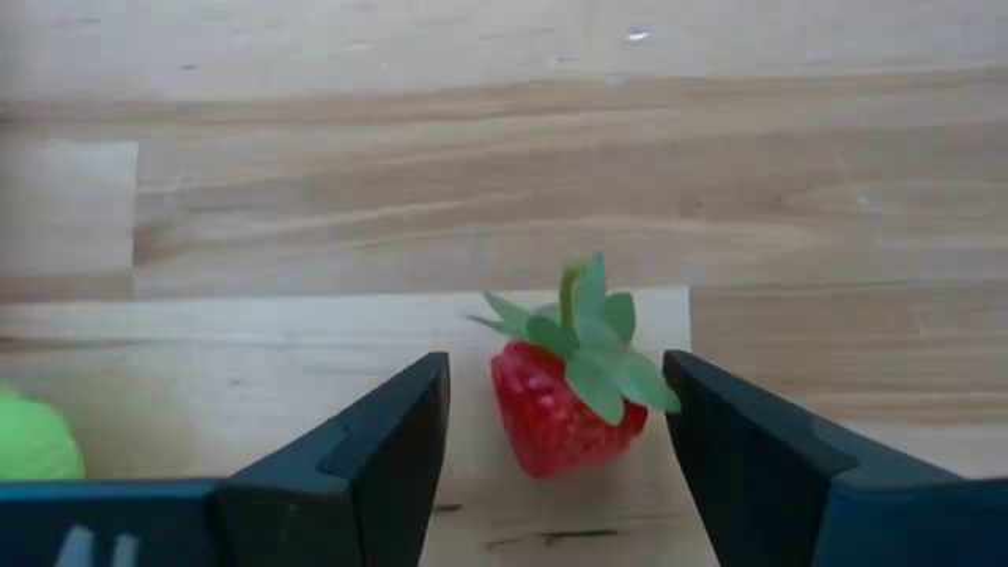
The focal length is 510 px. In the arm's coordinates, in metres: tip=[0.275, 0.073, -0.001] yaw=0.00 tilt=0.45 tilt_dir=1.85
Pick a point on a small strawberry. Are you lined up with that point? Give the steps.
Small strawberry: pixel (575, 385)
Spot straight below the gripper: (563, 373)
Error right in the image ≈ 0.003 m
Error up in the image ≈ 0.000 m
Image right, in the arm's axes = (cos(yaw), sin(yaw)) = (cos(0.00), sin(0.00)) = (1.000, 0.000)
Image up, in the arm's axes = (-sin(yaw), cos(yaw)) = (0.000, 1.000)
Move = error right × image right + error up × image up = 0.003 × (1.000, 0.000) + 0.000 × (0.000, 1.000) = (0.003, 0.000) m
New position = tip + move = (0.275, 0.073) + (0.003, 0.000) = (0.278, 0.073) m
Distance to move = √(0.003² + 0.000²) = 0.003 m
Lined up (within 0.02 m)? 0.003 < 0.02, so yes
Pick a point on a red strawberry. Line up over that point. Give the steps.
Red strawberry: pixel (561, 435)
Spot straight below the gripper: (563, 373)
Error right in the image ≈ 0.001 m
Error up in the image ≈ -0.010 m
Image right, in the arm's axes = (cos(yaw), sin(yaw)) = (cos(0.00), sin(0.00)) = (1.000, 0.000)
Image up, in the arm's axes = (-sin(yaw), cos(yaw)) = (0.000, 1.000)
Move = error right × image right + error up × image up = 0.001 × (1.000, 0.000) + (-0.010) × (0.000, 1.000) = (0.001, -0.010) m
New position = tip + move = (0.275, 0.073) + (0.001, -0.010) = (0.276, 0.063) m
Distance to move = √(0.001² + (-0.010)²) = 0.010 m
Lined up before the move (within 0.02 m)? 0.010 < 0.02, so yes
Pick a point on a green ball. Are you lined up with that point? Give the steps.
Green ball: pixel (40, 454)
Spot straight below the gripper: (563, 373)
Error right in the image ≈ -0.112 m
Error up in the image ≈ -0.018 m
Image right, in the arm's axes = (cos(yaw), sin(yaw)) = (cos(0.00), sin(0.00)) = (1.000, 0.000)
Image up, in the arm's axes = (-sin(yaw), cos(yaw)) = (0.000, 1.000)
Move = error right × image right + error up × image up = -0.112 × (1.000, 0.000) + (-0.018) × (0.000, 1.000) = (-0.112, -0.018) m
New position = tip + move = (0.275, 0.073) + (-0.112, -0.018) = (0.163, 0.055) m
Distance to move = √((-0.112)² + (-0.018)²) = 0.113 m
Lined up (within 0.02 m)? 0.113 ≥ 0.02, so no
